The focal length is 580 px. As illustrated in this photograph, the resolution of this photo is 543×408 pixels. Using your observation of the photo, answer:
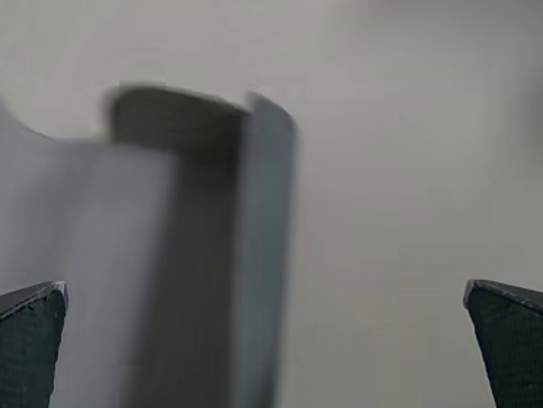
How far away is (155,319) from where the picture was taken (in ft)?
0.479

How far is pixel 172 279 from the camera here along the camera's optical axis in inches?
6.11

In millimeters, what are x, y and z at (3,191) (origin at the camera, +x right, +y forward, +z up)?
(-79, 164, 4)

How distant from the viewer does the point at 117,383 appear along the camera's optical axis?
132 mm

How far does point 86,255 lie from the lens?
6.13 inches

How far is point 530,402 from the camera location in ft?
0.273

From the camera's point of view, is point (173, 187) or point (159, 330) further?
point (173, 187)

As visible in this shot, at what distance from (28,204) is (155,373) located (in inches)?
2.59

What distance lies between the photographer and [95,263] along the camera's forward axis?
15.4 cm

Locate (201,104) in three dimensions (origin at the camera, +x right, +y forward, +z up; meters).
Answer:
(-0.023, 0.190, 0.033)

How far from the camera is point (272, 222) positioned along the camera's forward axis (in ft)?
0.474

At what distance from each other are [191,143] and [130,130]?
0.80 inches

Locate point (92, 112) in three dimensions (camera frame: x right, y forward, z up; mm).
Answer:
(-59, 188, 30)

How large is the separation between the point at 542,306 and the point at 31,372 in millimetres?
74

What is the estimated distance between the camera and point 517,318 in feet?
0.290

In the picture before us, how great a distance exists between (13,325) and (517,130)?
192 millimetres

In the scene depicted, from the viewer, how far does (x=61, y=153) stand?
0.176 metres

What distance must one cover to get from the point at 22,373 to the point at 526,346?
2.86 inches

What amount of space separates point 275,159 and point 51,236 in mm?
67
